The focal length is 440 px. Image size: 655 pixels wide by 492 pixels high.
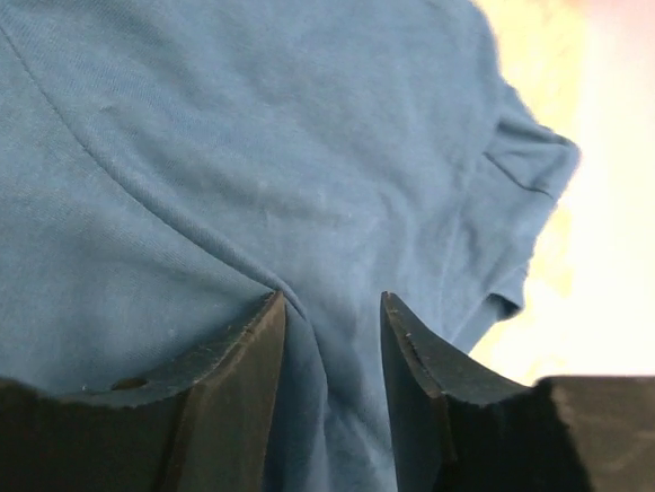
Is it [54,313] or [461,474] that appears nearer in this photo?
[461,474]

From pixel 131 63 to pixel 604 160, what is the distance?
11.17 inches

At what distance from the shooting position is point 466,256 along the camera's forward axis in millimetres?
210

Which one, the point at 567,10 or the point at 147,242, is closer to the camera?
the point at 147,242

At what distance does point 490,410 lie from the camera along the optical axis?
0.134 feet

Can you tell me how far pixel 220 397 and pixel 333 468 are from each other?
0.355ft

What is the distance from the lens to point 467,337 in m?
0.22

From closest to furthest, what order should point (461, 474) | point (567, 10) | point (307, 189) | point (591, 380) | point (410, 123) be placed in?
1. point (591, 380)
2. point (461, 474)
3. point (307, 189)
4. point (410, 123)
5. point (567, 10)

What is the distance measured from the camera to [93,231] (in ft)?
0.39

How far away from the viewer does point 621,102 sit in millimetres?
271

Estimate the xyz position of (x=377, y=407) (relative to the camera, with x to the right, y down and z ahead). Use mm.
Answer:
(19, 62, 169)

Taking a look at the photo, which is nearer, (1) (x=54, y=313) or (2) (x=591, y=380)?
(2) (x=591, y=380)

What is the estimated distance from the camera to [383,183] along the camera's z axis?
17.9 cm

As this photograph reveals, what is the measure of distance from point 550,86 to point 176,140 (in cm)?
22.3

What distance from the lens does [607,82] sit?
277mm

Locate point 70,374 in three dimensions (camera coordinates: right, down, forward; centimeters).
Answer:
(-6.6, 3.3, 11.5)

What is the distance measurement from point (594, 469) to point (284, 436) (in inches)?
5.57

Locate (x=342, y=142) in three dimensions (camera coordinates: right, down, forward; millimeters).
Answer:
(6, -39, 169)

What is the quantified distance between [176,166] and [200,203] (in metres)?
0.01

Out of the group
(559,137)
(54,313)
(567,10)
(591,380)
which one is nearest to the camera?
(591,380)

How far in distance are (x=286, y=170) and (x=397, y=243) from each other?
0.06m

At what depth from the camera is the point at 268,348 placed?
11.9 cm

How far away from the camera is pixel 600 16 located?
276 mm
